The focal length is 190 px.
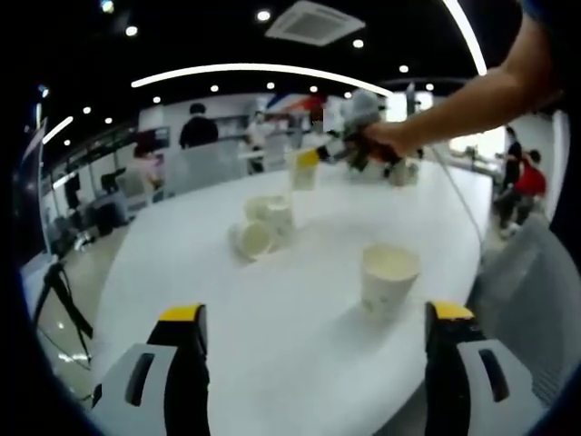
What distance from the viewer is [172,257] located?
367 millimetres

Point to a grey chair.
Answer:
(526,272)

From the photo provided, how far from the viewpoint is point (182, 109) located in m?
3.426

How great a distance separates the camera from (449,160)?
259.6 cm

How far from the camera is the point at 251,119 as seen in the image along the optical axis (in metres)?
4.614

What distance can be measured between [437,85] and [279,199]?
6.191m

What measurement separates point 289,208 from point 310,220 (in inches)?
5.77

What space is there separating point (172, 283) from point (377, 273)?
35.5 centimetres

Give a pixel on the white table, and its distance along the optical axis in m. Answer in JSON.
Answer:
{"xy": [272, 336], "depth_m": 0.208}

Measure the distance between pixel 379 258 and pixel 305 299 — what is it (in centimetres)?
12.3

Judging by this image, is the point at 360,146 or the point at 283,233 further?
the point at 283,233

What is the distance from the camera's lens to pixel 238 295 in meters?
0.274

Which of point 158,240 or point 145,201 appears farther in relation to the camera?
point 145,201

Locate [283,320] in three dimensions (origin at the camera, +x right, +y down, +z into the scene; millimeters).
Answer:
(-35, 129, 232)

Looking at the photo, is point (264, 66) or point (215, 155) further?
point (264, 66)

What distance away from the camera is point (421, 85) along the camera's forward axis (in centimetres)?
378.9

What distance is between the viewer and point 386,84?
430.7 cm

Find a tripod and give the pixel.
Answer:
(59, 291)

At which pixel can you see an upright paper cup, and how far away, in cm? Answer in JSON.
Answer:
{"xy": [388, 280], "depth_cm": 17.3}

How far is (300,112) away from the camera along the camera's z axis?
530.0 centimetres

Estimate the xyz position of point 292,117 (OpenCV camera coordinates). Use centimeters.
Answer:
(-53.3, -320.3, 523.5)
